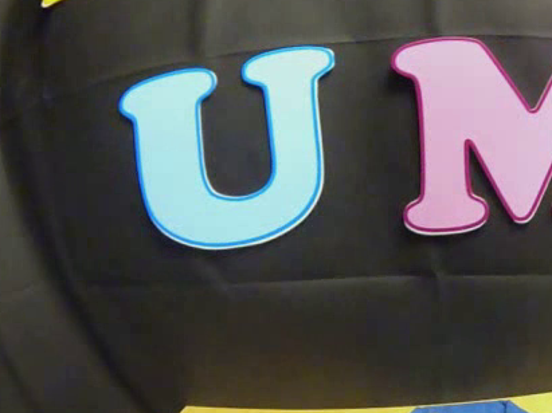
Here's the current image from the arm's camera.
[request] Find the depth of the spot at pixel x=124, y=248.
A: 0.384 metres
B: 0.686 metres
[reply] B
[request] What's the distance to the spot at pixel x=140, y=301 from the camera position?
A: 0.334 metres
B: 0.695 metres
[reply] B
[request] Can you tell how far the spot at pixel x=101, y=381 is from the camera?
A: 6.522 metres
B: 0.765 metres
C: 1.563 metres
D: 3.193 metres
[reply] B
[request] Which of the spot at pixel x=532, y=223 and the spot at pixel x=250, y=315 is the camera farther from?
A: the spot at pixel x=250, y=315
B: the spot at pixel x=532, y=223
[reply] A
[request] Looking at this photo, would you say the spot at pixel x=504, y=224 is nearer to the camera than the spot at pixel x=243, y=412?
A: No
B: Yes
[reply] B
[request] Roughly how far is the spot at pixel x=504, y=224 from the spot at pixel x=140, y=301 in the actual scene?
A: 0.587 metres
B: 1.093 metres
[reply] A
